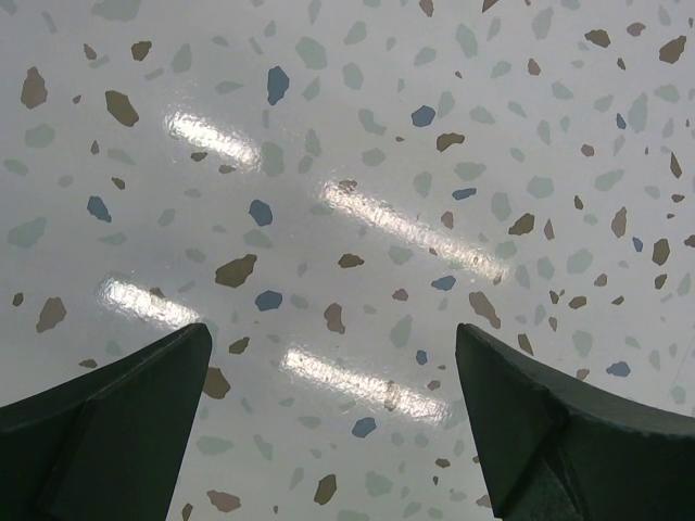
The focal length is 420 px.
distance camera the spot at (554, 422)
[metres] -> The depth is 0.078 m.
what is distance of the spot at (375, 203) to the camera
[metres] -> Roughly 0.256 m.
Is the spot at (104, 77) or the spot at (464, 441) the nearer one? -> The spot at (104, 77) is closer.
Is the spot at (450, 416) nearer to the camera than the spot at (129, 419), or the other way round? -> Closer: the spot at (129, 419)
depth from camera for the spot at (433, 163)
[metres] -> About 0.261 m.
